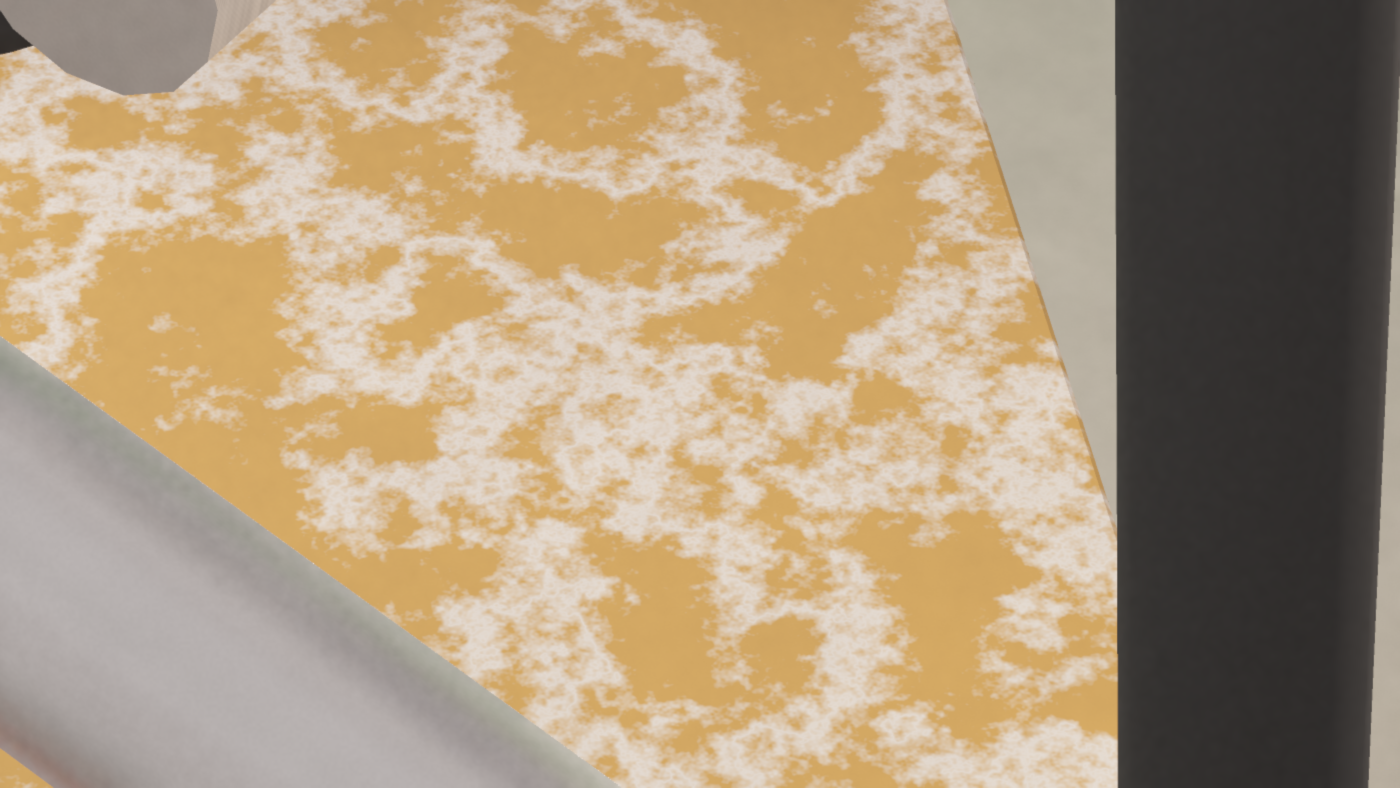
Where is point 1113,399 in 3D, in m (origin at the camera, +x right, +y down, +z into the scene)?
(0.232, 0.003, 2.525)

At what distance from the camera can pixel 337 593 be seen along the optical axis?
0.744m

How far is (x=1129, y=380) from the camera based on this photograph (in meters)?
0.840

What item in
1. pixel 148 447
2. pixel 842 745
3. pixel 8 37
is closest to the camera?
pixel 148 447

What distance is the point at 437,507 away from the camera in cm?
150.7

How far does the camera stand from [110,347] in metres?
1.566

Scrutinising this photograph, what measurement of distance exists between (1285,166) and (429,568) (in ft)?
2.389

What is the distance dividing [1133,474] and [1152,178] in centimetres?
7.2

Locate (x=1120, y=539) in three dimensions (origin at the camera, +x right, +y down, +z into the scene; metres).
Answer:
(0.081, 0.028, 0.873)

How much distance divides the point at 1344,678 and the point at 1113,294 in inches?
68.02

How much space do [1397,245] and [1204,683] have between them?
5.896 feet

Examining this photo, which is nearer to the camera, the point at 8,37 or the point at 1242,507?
the point at 1242,507

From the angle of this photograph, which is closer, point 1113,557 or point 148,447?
point 148,447

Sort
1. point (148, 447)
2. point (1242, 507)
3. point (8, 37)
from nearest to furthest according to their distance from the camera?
point (148, 447) < point (1242, 507) < point (8, 37)

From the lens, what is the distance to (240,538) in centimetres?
74.1

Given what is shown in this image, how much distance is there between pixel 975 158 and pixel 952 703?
0.283 metres

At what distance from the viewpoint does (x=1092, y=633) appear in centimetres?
146.7

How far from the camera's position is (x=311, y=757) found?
72.3 centimetres

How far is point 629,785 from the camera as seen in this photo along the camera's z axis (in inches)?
55.59

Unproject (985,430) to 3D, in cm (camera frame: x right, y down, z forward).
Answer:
(9.8, 1.2, 154.1)

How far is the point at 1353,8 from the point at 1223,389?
83 mm

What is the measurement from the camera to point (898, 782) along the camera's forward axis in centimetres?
141.5

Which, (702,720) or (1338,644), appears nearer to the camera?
(1338,644)
